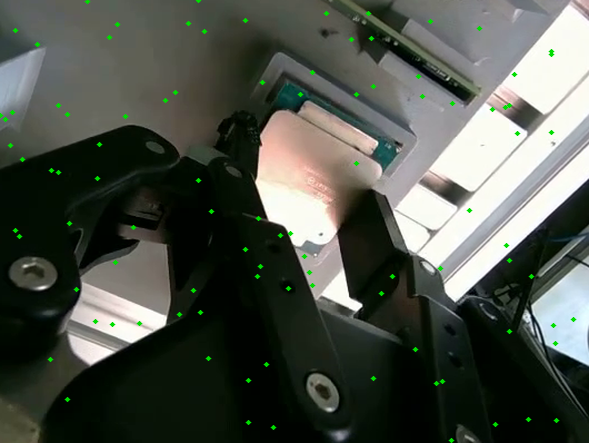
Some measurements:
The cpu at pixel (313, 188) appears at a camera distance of 6.1 inches.
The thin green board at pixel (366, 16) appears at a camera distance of 4.8 inches.
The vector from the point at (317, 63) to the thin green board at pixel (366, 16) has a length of 1.2 inches.
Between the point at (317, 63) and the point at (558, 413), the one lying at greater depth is the point at (317, 63).
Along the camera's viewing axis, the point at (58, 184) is 3.3 inches out.
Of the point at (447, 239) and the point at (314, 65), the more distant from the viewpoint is the point at (447, 239).
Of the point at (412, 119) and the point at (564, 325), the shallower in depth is the point at (412, 119).
